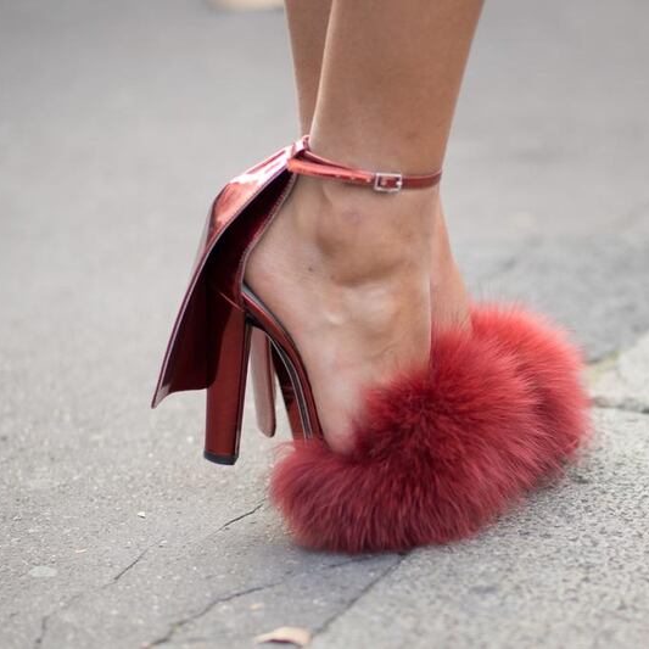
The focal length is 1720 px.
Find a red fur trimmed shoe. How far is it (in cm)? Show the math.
Position in the image: (412, 420)
Edge pixels: (189, 285), (532, 486)
Size in pixels = sqrt((532 - 189)^2 + (486 - 285)^2) = 398 px
Actual size: about 23.7 cm
Distance from the camera = focal length * actual size / size in pixels = 1720 * 23.7 / 398 = 102.4 cm
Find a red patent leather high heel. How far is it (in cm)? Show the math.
Position in the image: (240, 312)
Edge pixels: (203, 453), (301, 139)
Size in pixels = sqrt((301 - 203)^2 + (453 - 139)^2) = 329 px
Actual size: about 20.4 cm
Distance from the camera = focal length * actual size / size in pixels = 1720 * 20.4 / 329 = 106.7 cm
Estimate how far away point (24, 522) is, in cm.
110.1
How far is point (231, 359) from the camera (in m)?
1.072
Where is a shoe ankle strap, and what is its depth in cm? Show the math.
Position in the image: (354, 175)
Edge pixels: (289, 158), (436, 183)
Size in pixels = sqrt((436 - 289)^2 + (183 - 158)^2) = 149 px
Actual size: about 8.7 cm
Distance from the camera = focal length * actual size / size in pixels = 1720 * 8.7 / 149 = 100.4 cm
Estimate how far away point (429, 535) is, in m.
0.998
